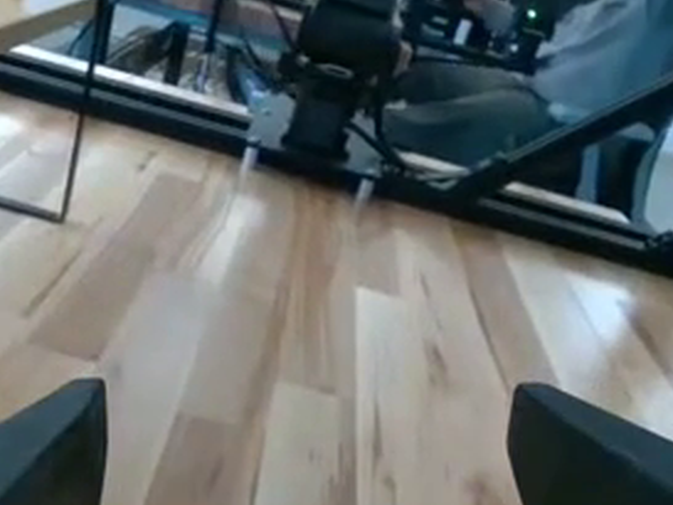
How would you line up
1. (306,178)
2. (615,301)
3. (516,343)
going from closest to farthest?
(516,343) < (615,301) < (306,178)

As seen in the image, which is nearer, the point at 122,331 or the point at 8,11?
the point at 8,11

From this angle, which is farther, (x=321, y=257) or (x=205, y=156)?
(x=205, y=156)

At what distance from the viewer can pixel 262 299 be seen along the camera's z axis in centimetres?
49.5

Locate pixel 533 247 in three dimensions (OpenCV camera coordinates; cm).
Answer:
(17.5, -0.4, 74.1)

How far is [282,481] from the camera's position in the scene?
0.34m

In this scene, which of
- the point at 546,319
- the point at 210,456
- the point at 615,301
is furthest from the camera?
the point at 615,301

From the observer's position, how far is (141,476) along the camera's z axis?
32.0cm

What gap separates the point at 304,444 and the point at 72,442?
11.72 inches

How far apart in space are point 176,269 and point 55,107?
0.31 meters

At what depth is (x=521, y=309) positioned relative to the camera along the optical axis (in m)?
0.60

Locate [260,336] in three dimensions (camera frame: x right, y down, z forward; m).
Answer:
(-0.044, 0.048, 0.453)

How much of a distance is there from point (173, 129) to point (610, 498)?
0.68 metres

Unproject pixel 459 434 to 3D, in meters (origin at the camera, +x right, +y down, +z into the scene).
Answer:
(0.063, 0.095, 0.422)

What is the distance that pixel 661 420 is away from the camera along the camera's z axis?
0.51m

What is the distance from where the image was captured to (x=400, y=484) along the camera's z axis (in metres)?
0.37

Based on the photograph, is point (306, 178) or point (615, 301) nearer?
point (615, 301)

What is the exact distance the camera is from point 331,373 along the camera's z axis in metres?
0.44

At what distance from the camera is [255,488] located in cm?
33.4

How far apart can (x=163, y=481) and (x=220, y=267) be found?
21.5 cm

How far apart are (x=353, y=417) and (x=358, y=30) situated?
402 mm

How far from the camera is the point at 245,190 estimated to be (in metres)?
0.66

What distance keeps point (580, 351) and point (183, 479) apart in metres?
0.33
